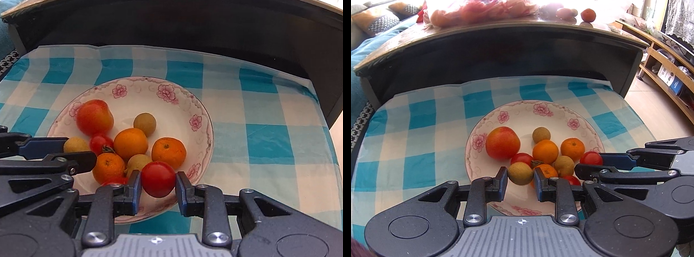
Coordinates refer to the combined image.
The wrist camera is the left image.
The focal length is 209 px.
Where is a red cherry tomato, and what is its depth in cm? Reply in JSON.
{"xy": [158, 179], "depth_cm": 13.3}
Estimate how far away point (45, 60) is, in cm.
34.3
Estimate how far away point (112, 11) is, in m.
0.26
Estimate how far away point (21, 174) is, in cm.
10.2
